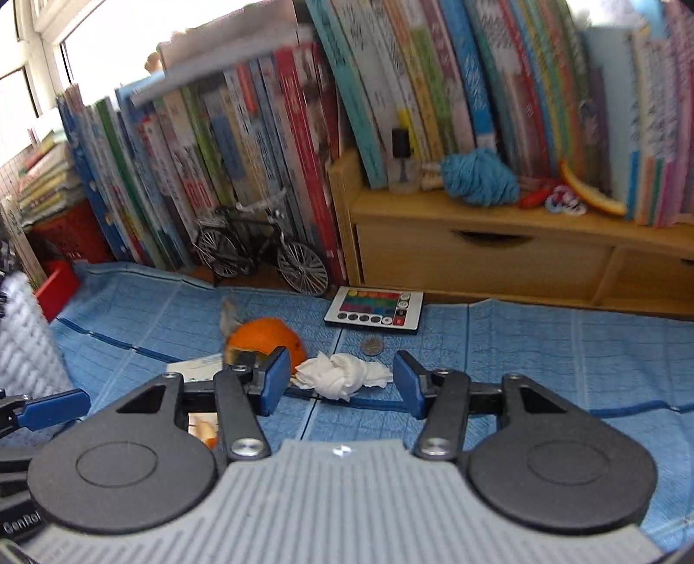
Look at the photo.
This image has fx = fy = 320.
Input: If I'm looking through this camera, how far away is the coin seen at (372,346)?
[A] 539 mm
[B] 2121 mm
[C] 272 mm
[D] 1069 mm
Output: [C]
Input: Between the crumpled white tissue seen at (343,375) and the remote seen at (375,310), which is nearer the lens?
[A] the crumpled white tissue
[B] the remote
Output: [A]
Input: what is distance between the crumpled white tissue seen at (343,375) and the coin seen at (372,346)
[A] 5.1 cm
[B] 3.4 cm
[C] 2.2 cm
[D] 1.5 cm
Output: [A]
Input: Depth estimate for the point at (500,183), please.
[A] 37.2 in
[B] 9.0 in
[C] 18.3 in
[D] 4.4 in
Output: [B]
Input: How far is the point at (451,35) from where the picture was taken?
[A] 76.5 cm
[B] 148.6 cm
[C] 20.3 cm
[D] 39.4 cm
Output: [C]
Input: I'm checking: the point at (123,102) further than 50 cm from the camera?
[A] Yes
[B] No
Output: [B]
